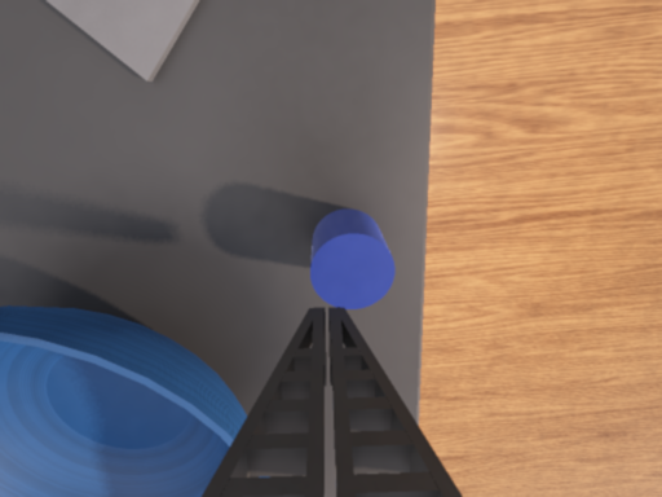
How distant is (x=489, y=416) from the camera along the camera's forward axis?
1503 mm

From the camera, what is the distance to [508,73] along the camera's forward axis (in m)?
0.97

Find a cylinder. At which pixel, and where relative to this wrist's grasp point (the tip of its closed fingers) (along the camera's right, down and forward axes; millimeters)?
(351,260), offset (9, -19, 8)

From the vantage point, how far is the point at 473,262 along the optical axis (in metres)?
1.20

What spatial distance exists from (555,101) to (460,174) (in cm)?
32.8

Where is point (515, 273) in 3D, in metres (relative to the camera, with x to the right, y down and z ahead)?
(0.669, 0.092, 1.224)

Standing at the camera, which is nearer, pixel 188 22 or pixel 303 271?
pixel 188 22

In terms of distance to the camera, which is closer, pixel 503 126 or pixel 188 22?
pixel 188 22

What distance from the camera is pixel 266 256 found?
6.05 inches

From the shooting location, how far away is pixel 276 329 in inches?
6.67

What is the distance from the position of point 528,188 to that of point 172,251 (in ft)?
3.95

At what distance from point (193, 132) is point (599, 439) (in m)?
2.17

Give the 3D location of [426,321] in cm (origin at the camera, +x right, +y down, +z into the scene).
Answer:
(36.6, 28.1, 129.7)

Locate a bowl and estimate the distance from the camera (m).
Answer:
[105,412], 0.183 m

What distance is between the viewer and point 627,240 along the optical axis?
1182 millimetres

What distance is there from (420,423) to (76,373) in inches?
63.50

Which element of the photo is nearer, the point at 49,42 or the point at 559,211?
the point at 49,42

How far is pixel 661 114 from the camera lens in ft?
3.35

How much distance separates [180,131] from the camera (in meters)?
0.13
